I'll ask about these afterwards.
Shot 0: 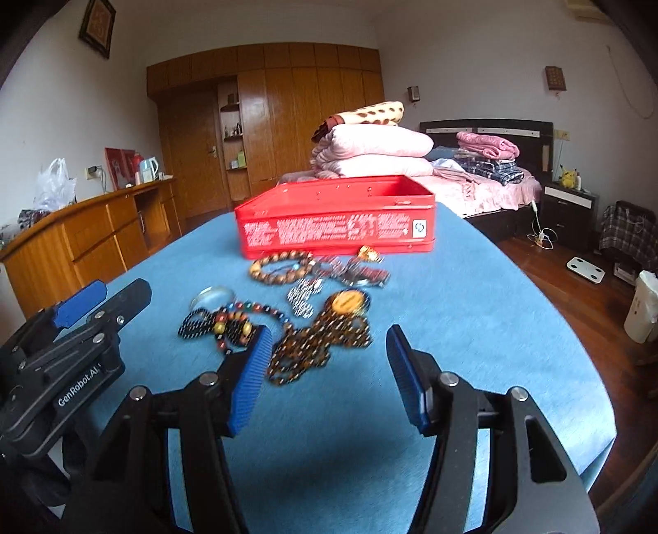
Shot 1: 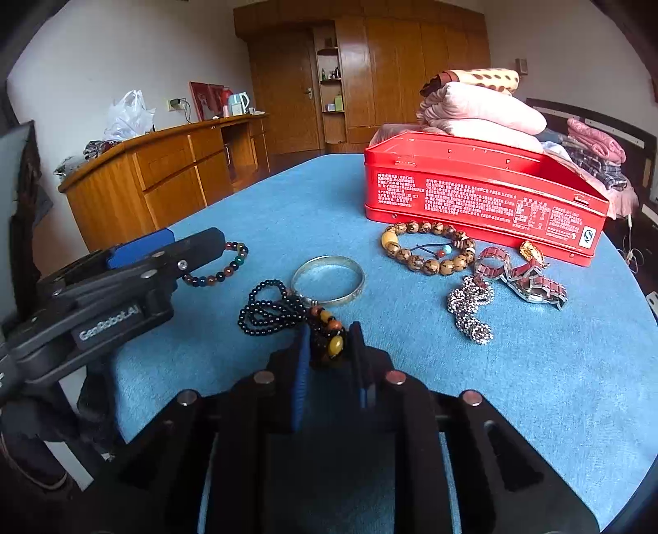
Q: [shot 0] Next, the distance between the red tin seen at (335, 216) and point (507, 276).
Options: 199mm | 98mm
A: 199mm
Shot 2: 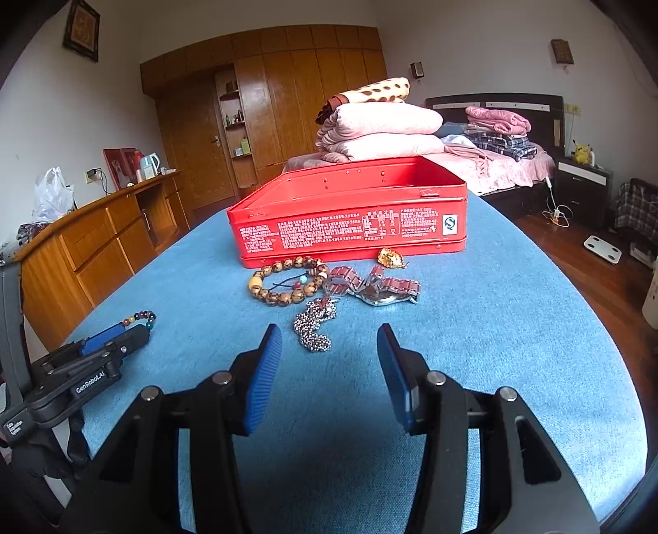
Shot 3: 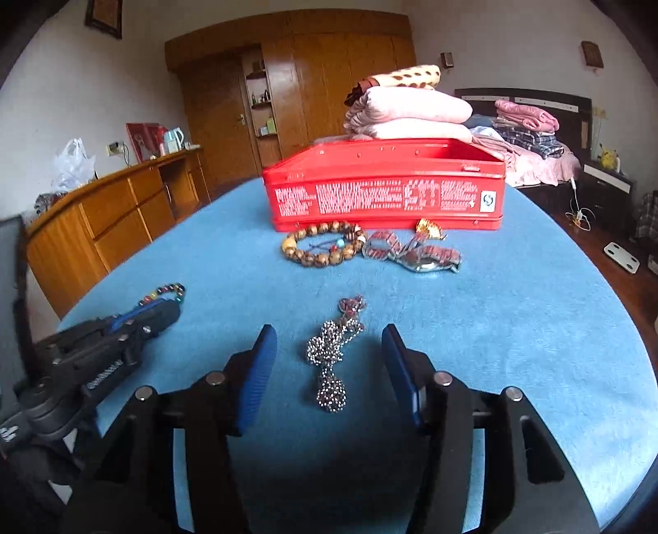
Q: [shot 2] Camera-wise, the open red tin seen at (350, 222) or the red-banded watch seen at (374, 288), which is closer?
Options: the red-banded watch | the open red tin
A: the red-banded watch
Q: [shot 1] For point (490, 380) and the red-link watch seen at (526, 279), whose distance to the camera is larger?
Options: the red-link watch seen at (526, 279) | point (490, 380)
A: the red-link watch seen at (526, 279)
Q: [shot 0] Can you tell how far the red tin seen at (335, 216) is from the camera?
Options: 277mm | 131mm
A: 277mm
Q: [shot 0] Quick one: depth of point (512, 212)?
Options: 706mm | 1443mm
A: 1443mm
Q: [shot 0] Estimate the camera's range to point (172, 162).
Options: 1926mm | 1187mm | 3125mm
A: 3125mm
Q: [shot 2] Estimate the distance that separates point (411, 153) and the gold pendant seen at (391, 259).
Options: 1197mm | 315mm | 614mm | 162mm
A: 1197mm
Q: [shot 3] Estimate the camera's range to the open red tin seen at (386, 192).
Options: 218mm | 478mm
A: 218mm
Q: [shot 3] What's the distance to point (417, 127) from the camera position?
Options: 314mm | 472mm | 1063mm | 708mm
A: 1063mm
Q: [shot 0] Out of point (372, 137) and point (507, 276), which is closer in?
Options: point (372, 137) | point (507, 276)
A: point (507, 276)
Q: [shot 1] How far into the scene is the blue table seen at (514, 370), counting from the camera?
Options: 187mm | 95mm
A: 95mm
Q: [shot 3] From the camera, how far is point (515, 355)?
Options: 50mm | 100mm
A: 100mm
